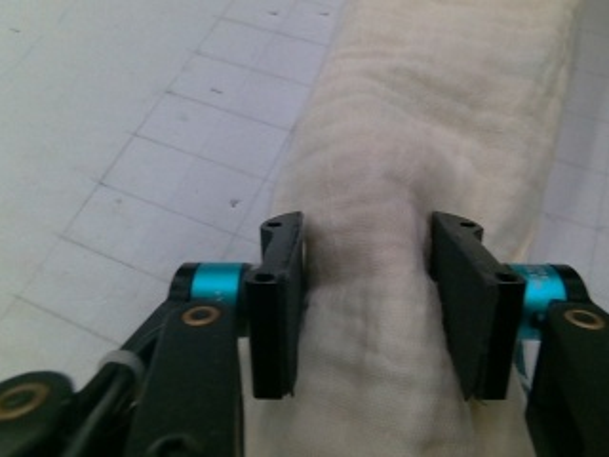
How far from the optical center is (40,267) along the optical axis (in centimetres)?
12.1

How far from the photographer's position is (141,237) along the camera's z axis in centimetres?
12.3

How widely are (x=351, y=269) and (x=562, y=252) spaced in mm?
66

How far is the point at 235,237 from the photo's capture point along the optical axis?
4.74 inches

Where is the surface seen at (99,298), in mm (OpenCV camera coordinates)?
(-56, 19, 116)

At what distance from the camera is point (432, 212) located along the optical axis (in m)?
0.091

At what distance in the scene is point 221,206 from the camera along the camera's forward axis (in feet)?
0.409

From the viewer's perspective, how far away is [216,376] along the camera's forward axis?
0.185ft

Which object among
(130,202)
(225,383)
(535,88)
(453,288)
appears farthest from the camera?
(130,202)

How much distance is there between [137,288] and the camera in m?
0.116

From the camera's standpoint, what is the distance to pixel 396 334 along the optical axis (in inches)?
3.03

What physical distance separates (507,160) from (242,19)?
114 millimetres

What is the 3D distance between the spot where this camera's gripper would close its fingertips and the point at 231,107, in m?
0.069

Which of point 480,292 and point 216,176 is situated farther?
point 216,176

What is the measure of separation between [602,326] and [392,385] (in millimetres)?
36

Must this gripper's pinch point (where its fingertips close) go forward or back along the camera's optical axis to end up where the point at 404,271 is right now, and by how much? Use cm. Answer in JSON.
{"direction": "back", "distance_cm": 3.2}

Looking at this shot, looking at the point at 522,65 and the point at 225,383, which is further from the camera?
the point at 522,65

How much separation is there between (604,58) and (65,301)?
0.189 metres

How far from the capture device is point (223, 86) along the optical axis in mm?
145

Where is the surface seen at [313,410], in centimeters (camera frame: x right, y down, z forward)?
(0.2, 3.4, 7.8)

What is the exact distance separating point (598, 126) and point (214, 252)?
12.6 cm

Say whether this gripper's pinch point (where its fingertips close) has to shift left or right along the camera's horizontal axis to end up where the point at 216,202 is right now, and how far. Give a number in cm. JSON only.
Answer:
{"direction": "left", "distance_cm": 4.2}

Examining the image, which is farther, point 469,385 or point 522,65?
point 522,65

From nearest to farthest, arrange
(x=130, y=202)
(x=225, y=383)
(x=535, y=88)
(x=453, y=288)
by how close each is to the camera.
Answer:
(x=225, y=383) → (x=453, y=288) → (x=535, y=88) → (x=130, y=202)

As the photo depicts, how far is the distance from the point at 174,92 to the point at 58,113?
40 mm

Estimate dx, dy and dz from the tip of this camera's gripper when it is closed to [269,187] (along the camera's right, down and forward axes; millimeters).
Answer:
(-27, -20, 14)

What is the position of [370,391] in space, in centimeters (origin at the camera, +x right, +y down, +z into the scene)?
(1.2, 3.0, 7.6)
